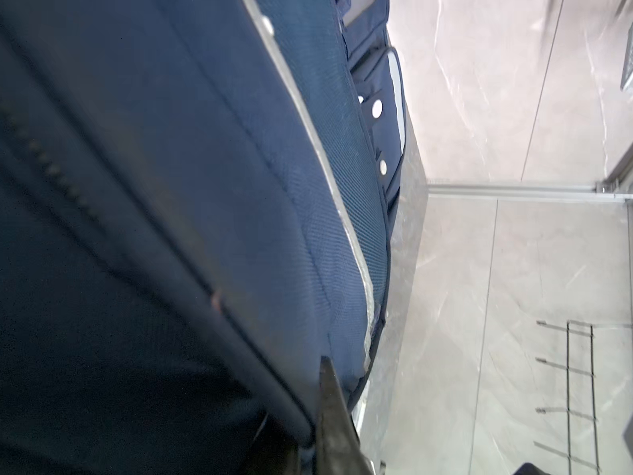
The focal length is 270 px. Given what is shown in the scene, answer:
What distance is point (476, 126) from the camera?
600 millimetres

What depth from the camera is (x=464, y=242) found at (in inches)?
30.92

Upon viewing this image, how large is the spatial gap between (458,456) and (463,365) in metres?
0.184

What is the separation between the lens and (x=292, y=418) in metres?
0.071

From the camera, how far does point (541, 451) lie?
23.25 inches

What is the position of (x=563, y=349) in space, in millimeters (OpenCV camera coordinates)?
(547, 231, 619)

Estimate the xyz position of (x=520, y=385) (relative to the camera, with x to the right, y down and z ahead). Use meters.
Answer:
(0.465, 0.316, 0.638)

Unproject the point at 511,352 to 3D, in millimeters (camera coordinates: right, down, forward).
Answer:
(465, 255, 663)

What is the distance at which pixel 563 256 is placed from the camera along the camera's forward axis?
672 millimetres

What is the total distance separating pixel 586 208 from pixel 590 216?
21 mm

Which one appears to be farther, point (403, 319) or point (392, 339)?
point (403, 319)

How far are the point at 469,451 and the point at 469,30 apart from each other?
808 mm

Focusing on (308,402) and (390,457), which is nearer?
(308,402)

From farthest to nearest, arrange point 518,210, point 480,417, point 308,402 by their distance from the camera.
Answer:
1. point 518,210
2. point 480,417
3. point 308,402

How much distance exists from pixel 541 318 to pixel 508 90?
0.493 m

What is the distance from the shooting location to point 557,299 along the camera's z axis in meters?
0.652

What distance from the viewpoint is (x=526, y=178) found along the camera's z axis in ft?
2.350

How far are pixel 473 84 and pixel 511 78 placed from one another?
0.193ft

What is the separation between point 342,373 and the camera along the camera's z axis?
6.21 inches

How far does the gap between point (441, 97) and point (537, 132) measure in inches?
8.65

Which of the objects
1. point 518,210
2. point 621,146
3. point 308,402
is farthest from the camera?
point 518,210

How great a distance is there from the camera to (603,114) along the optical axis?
0.497m
